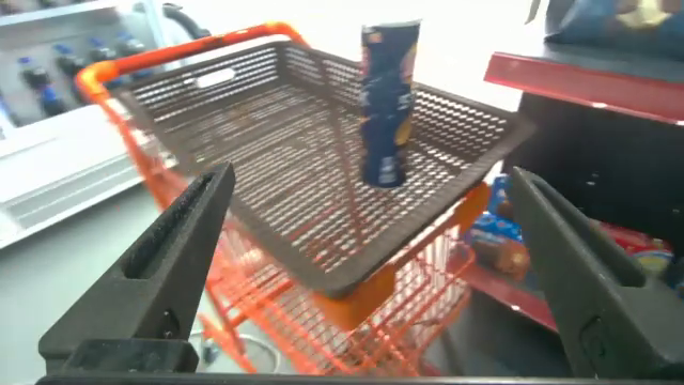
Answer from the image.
Question: Distance of the chip can @ (387, 107) from the lens? Tell me briefly.
Answer: 36.0cm or so.

Question: does point (630, 36) sit further than 60cm away from the lens
Write 1 for yes and 0 for no.
Answer: 0

Question: Range to point (88, 336)? Tell me briefly.
Answer: It's 6.5cm away.

Question: Compared with point (185, 101), is point (28, 202) farther from the camera? Write 1 for yes and 0 for no.
Answer: 1

Question: From the camera, how far is point (182, 79)? Tell me briefly.
Answer: I'd say 58.0cm.

Question: Could you check if point (599, 342) is closer to the camera than 19cm? Write 1 for yes and 0 for no.
Answer: 1

Question: Point (160, 196): more than 40cm from the lens or not? Write 1 for yes and 0 for no.
Answer: 1

